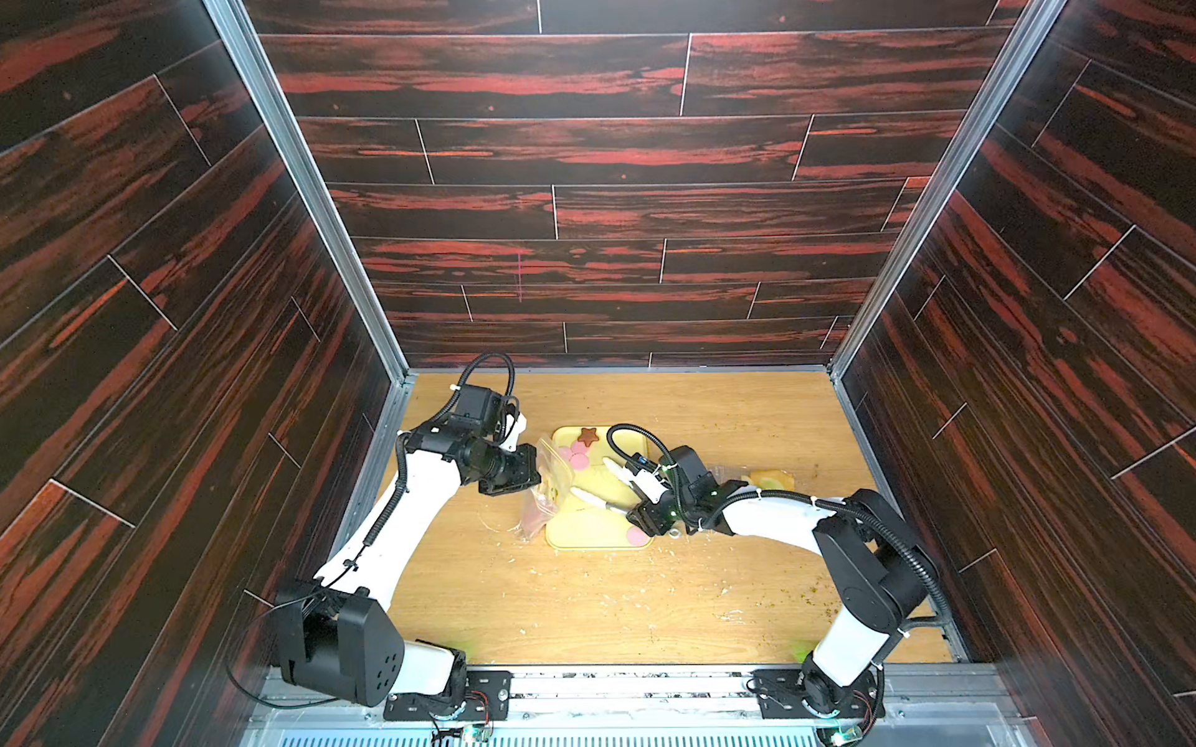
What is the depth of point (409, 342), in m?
1.18
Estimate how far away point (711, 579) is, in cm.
88.1
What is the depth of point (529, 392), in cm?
117.9
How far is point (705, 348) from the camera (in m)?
1.19
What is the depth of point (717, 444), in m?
1.07
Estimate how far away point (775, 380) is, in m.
1.20
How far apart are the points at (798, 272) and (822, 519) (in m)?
0.69
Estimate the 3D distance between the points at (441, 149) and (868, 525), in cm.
87.8
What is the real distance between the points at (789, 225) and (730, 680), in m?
0.86
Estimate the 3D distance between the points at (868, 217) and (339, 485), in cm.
123.1
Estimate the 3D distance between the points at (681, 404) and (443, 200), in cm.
69.8
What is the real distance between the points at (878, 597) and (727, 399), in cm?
72.6
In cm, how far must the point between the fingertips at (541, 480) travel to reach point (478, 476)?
16.6
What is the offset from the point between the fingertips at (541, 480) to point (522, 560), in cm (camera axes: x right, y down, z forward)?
-5.0, 17.2, 9.8
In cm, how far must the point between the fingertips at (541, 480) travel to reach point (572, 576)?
21.4
